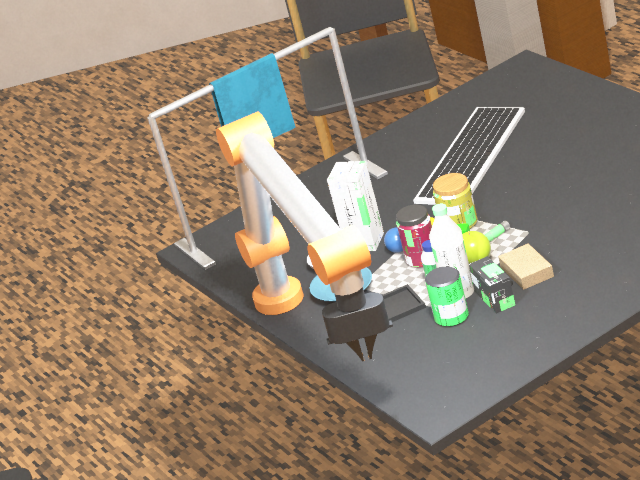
### What distance separates the can at column 446, row 296 from the camera? (Unit: centimetres) No need to be exact. Say it as you would aloud.
three hundred sixty-four centimetres

### At what distance from the camera does the bottle at column 450, row 246 appear? (Unit: centimetres) No need to be exact. Say it as you would aloud.
three hundred sixty-nine centimetres

### Estimate how far from the lens the tray at column 402, row 302 is. (Unit: centimetres) No need to be exact. Say it as you would aloud.
three hundred eighty centimetres

### The spot at pixel column 341, row 181 vs the spot at pixel column 259, row 448: is the first one farther from the camera?
no

### Who is nearer to the camera, the spot at pixel column 157, row 203 or the box at column 526, row 266?
the box at column 526, row 266

### In this photo, does the spot at pixel column 352, row 114 lie less than 200 centimetres from the point the shot was taken from?
no

### camera to the spot at pixel column 554, row 24 distance pls
(Unit: centimetres) No need to be exact. Say it as you would aloud.
six hundred nine centimetres

### Using depth, how far is the box at column 526, row 266 from the spot at pixel column 157, row 203? (Unit: centimetres) No need to be exact. Say it as you would aloud.
two hundred seventy-three centimetres

